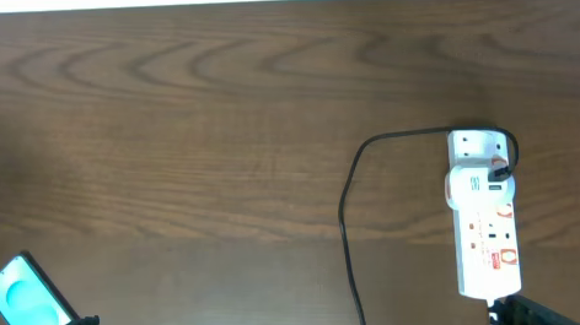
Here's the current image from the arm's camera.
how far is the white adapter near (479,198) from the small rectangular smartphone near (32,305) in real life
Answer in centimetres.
They're about 56.9 centimetres apart.

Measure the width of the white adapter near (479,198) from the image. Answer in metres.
I'd say 0.070 metres.

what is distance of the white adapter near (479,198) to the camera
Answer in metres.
Estimated at 0.439 metres.

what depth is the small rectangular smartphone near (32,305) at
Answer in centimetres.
Looks like 51.8 centimetres.

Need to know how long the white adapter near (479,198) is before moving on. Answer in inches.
7.8 inches or so.

